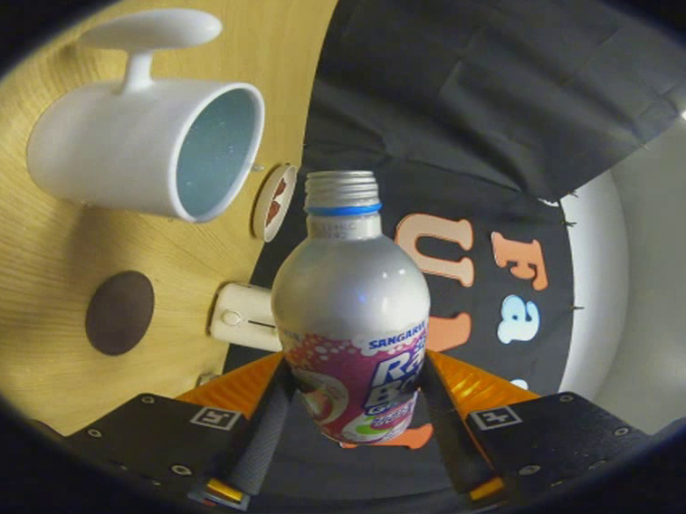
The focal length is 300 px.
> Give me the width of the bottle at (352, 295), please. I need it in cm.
About 5.9 centimeters.
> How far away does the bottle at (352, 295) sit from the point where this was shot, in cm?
About 9.6 centimeters.
